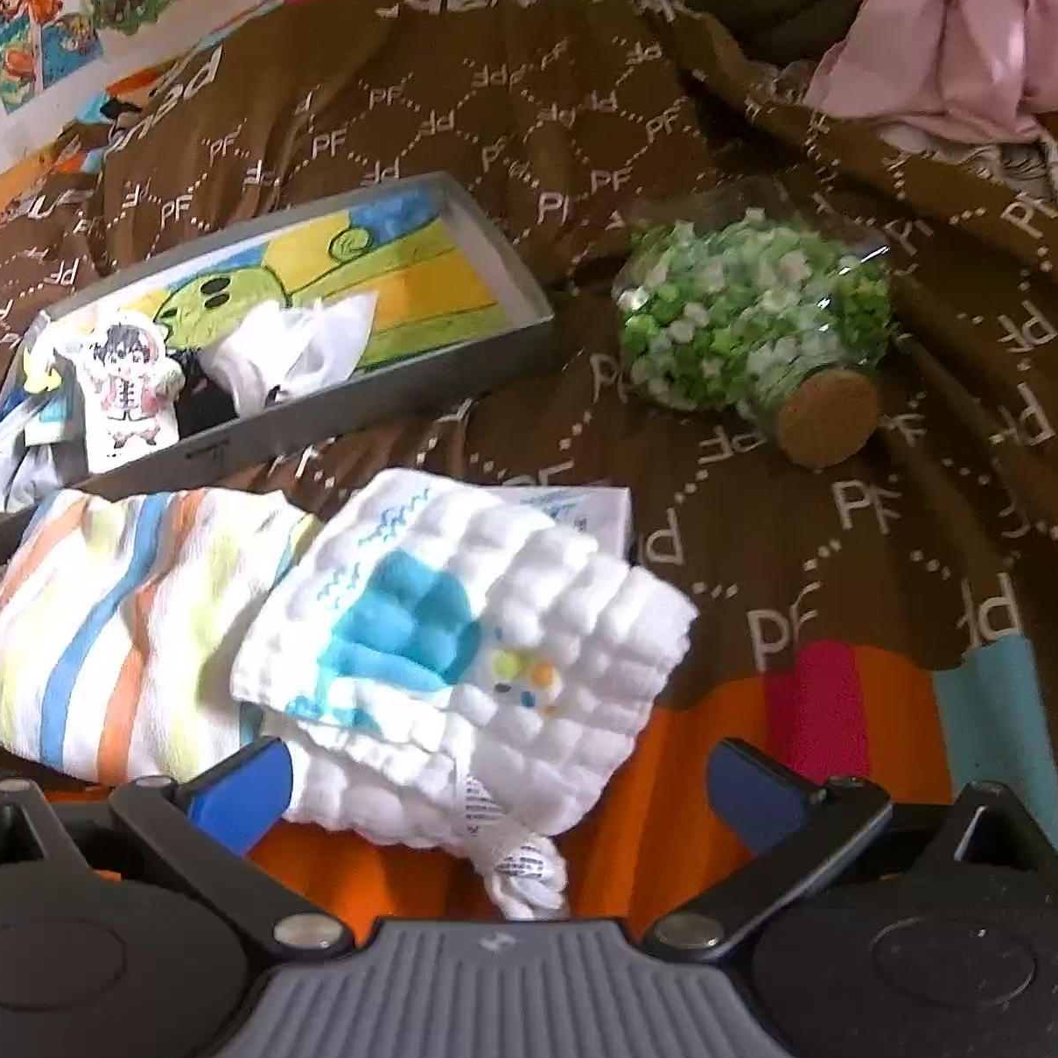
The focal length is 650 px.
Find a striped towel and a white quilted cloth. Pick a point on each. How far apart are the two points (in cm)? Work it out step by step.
Striped towel: at (115, 624), depth: about 19.0 cm
White quilted cloth: at (459, 667), depth: about 18.4 cm
Difference in the image plane: about 11.8 cm
Depth difference = 19.0 - 18.4 = 0.6 cm
Total distance = sqrt(difference in the image plane^2 + depth difference^2) = sqrt(11.8^2 + 0.6^2) = 11.8 cm
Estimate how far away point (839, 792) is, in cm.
8.6
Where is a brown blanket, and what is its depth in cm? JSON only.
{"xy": [936, 612], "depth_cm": 18.7}
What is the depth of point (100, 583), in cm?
20.5
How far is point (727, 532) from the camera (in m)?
0.227
